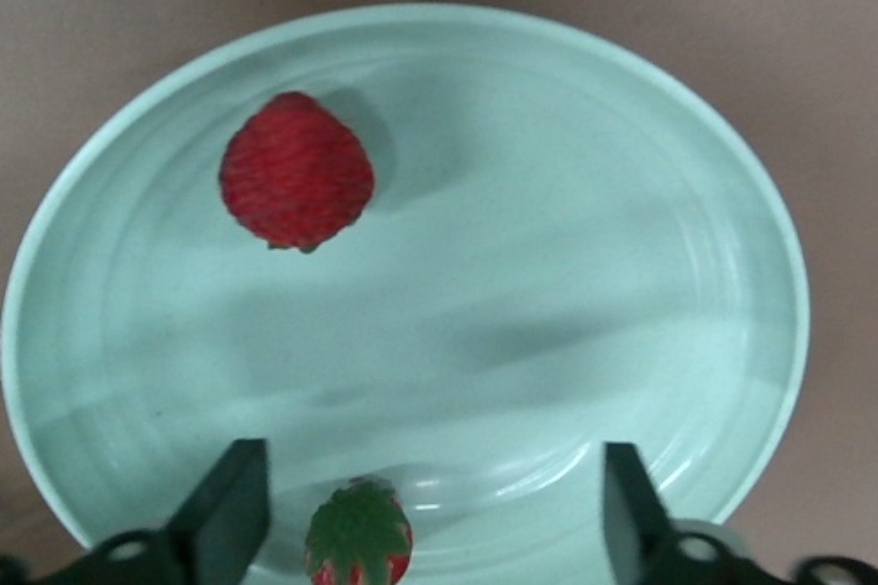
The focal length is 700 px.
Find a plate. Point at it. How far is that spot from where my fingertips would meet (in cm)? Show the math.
Where the fingertips would meet: at (435, 466), depth ≈ 16.4 cm
Plate: at (653, 253), depth ≈ 18.7 cm
Ahead = object depth - fingertip depth = 18.7 - 16.4 = 2.3 cm
Right of the fingertips ≈ 5.7 cm
Down from the fingertips ≈ -4.9 cm
Total distance = √(ahead² + right² + down²) = √(2.3² + 5.7² + (-4.9)²) = 7.9 cm
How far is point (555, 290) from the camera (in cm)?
19.0
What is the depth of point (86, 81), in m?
0.16
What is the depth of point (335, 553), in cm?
19.3
